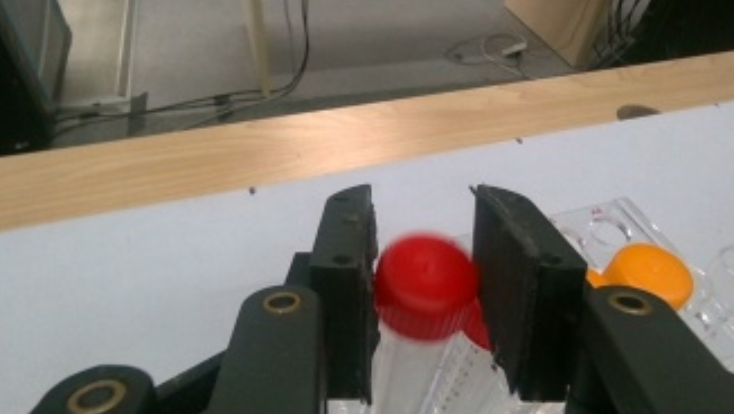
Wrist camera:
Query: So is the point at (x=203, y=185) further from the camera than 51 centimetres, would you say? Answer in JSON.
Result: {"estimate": false}
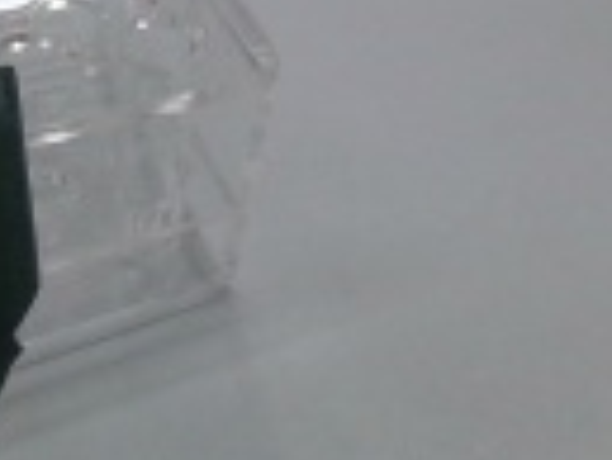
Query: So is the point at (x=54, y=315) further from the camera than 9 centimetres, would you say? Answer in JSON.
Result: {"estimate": true}
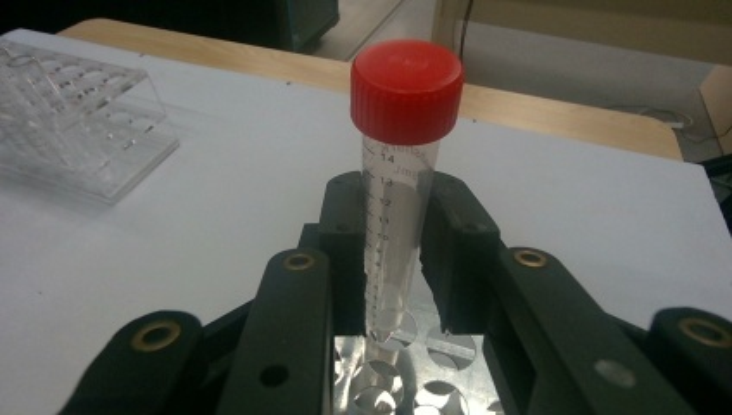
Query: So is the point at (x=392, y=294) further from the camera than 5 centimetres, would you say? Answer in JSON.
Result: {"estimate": true}
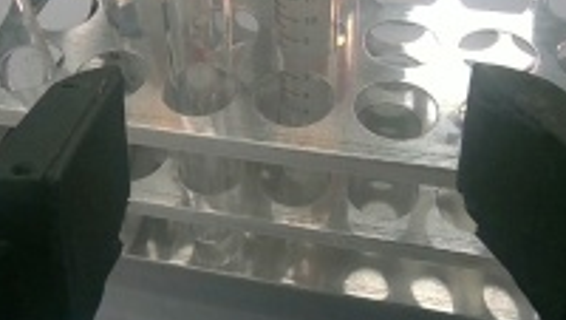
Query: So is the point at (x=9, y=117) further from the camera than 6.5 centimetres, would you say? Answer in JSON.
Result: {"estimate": true}
